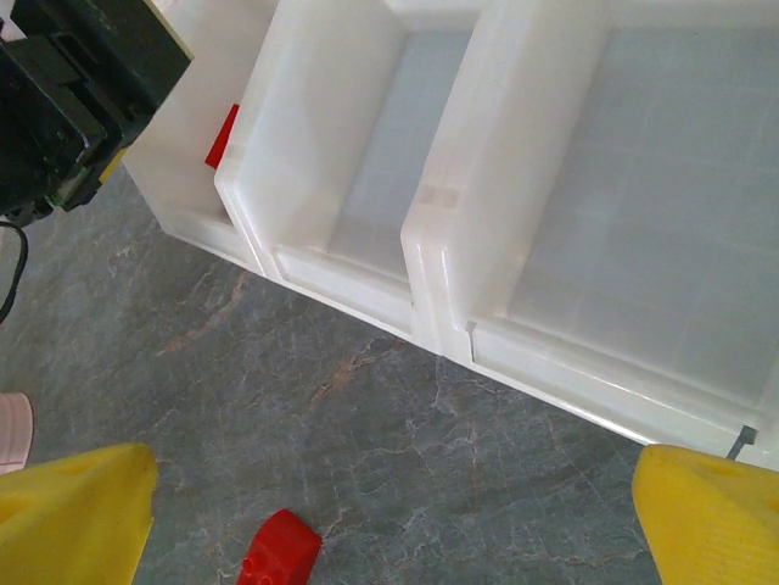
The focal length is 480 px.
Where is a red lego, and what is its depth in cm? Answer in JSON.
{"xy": [285, 547], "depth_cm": 25.3}
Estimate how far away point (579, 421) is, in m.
0.201
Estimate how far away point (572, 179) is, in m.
0.219
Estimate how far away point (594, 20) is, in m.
0.201
